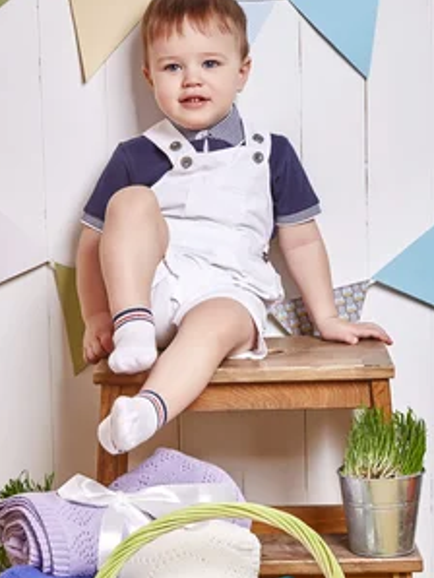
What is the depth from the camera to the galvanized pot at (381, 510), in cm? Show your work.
Edge pixels: (381, 477), (380, 558)
Physical size across the view ≈ 11.6 cm
Size in pixels = √((381 − 380)² + (558 − 477)²) = 81 px
Focal length ≈ 1210 px
Distance = focal length × physical size / size in pixels = 1210 × 11.6 / 81 = 173.3 cm
